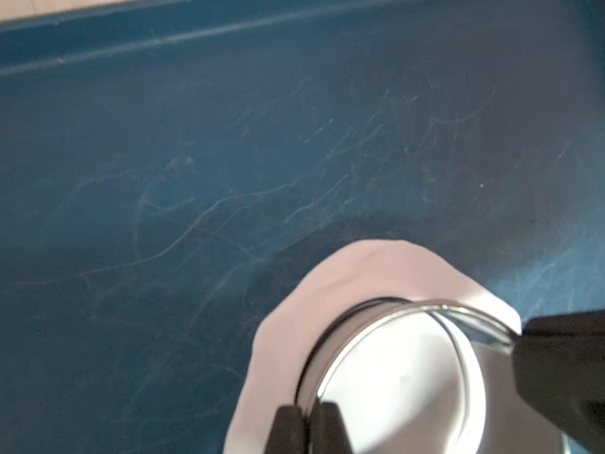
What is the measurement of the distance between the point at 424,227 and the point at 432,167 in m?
0.02

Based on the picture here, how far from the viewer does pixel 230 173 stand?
12.3cm

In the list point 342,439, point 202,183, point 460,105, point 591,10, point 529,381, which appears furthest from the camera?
point 591,10

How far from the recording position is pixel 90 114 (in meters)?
0.11

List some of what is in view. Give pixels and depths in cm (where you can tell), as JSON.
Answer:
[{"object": "flat white dough", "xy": [373, 271]}, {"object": "dark blue plastic tray", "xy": [60, 182], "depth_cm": 11.1}]

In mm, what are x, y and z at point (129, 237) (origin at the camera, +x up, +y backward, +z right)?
(-3, -114, -54)

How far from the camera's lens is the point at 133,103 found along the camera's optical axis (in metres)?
0.12

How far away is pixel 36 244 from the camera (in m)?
0.11

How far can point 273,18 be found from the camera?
131mm

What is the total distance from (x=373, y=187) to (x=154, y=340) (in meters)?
0.09

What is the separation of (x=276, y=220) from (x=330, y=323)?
3.7 centimetres

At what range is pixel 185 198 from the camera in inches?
4.67

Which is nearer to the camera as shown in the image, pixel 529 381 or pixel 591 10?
pixel 529 381

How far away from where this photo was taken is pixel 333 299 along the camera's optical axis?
0.12 m

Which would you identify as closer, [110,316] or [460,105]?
[110,316]

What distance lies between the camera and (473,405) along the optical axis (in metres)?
0.13

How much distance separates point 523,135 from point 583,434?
111 mm

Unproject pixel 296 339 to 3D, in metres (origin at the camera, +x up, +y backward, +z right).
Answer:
(-0.035, -0.121, -0.002)
